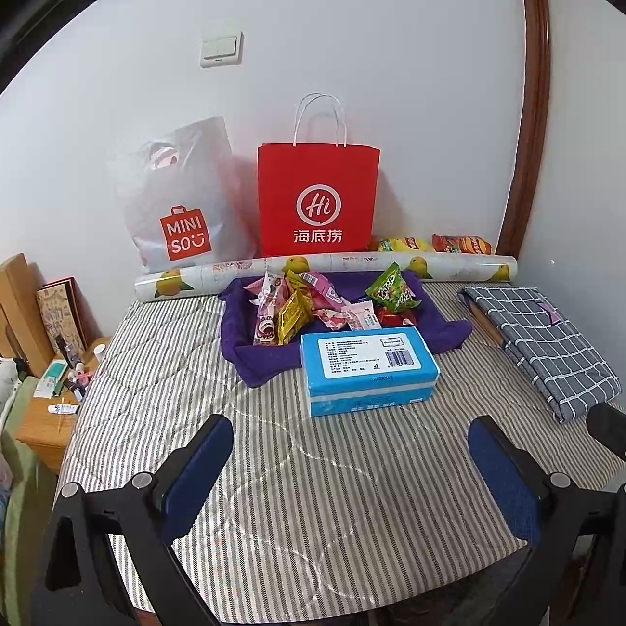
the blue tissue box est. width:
98 mm
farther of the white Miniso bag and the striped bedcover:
the white Miniso bag
